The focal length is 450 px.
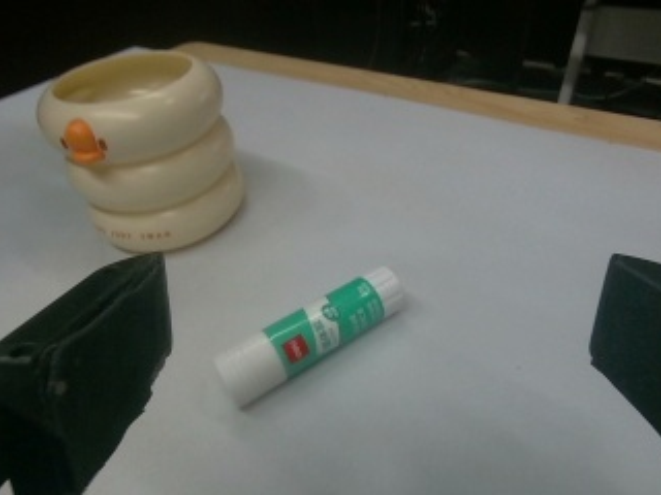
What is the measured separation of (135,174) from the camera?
244mm

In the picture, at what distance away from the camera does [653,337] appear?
0.238ft

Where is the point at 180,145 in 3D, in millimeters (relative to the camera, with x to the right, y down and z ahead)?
(-82, -56, 247)

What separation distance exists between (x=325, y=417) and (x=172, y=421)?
69 mm

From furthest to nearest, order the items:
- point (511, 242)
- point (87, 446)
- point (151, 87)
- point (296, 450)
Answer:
point (151, 87), point (511, 242), point (296, 450), point (87, 446)

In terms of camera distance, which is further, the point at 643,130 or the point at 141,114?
the point at 643,130

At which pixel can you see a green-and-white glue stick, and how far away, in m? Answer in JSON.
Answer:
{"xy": [310, 333], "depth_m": 0.204}

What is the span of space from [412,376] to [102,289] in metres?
0.165

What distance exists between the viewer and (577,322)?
22.3 cm

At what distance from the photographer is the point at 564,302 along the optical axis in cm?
23.3

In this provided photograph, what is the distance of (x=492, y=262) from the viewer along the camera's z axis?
0.847ft

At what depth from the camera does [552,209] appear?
290 millimetres

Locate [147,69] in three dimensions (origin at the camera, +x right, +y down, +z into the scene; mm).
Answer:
(-118, -115, 289)

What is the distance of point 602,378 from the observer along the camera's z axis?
19.9 cm

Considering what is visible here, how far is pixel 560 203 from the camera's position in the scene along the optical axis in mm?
294

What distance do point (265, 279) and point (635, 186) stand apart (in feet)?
0.836

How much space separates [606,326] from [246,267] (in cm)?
21.6
